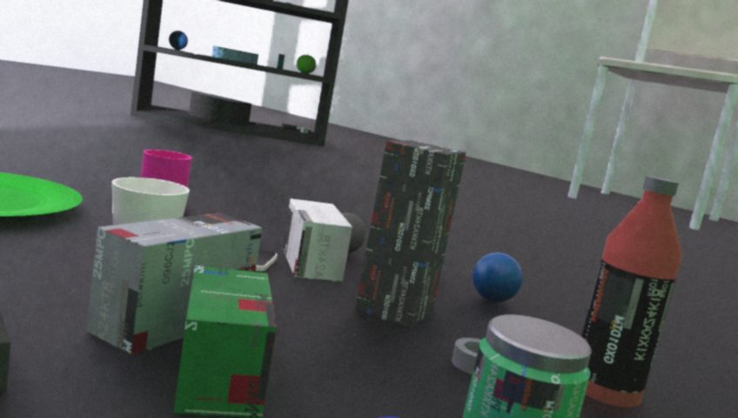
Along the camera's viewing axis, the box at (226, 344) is 481 millimetres out.
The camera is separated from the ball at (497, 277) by 864 millimetres.
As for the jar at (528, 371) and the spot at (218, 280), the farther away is the spot at (218, 280).
